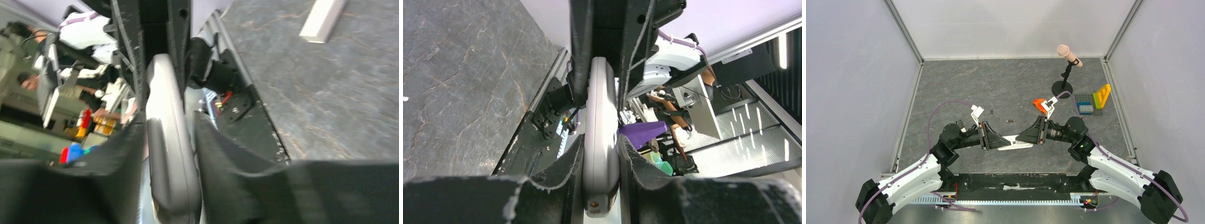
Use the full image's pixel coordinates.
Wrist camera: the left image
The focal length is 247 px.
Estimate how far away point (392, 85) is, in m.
0.27
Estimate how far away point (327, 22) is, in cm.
35.9
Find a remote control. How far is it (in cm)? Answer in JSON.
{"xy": [162, 78], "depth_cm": 16.4}
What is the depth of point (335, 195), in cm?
3.1
